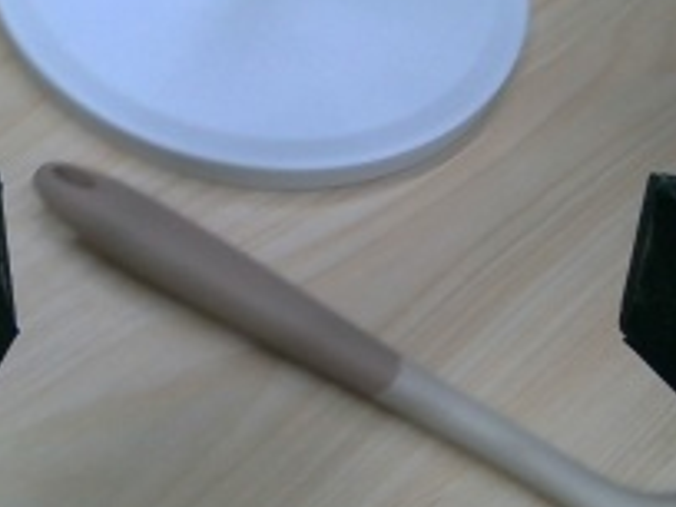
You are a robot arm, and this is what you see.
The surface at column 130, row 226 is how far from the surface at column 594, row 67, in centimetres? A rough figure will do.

20 centimetres

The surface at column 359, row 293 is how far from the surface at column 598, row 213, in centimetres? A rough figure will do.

10 centimetres

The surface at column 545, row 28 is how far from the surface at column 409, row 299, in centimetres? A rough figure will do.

14 centimetres

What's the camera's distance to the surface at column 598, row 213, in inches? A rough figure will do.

10 inches

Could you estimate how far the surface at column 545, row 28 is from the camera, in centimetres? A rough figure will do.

30 centimetres

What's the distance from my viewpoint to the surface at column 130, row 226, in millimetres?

199 millimetres

